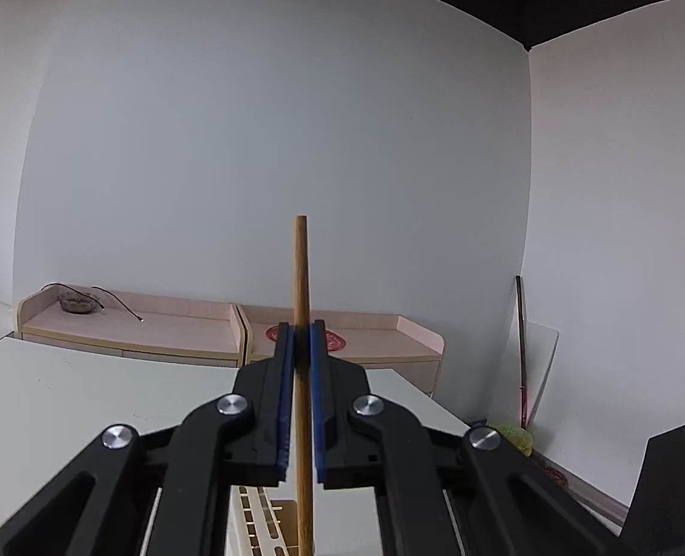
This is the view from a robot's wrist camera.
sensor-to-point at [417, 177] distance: 1.6 metres
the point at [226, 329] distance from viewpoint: 1.3 metres
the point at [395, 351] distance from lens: 1.3 metres
